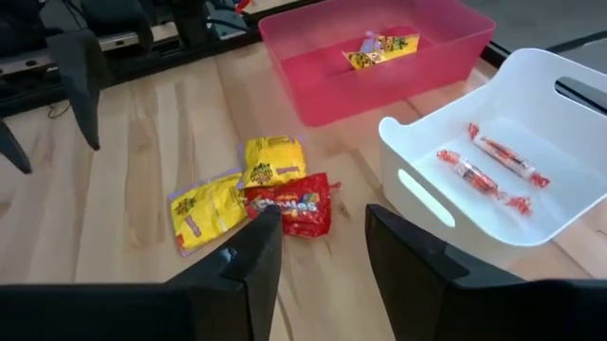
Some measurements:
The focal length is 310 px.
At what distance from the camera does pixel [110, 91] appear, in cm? 49.1 centimetres
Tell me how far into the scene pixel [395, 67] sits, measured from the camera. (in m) 0.343 metres
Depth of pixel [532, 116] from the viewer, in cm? 31.4 centimetres
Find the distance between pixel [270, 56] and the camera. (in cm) 43.8 centimetres
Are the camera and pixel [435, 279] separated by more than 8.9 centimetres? no
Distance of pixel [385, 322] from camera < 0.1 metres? no
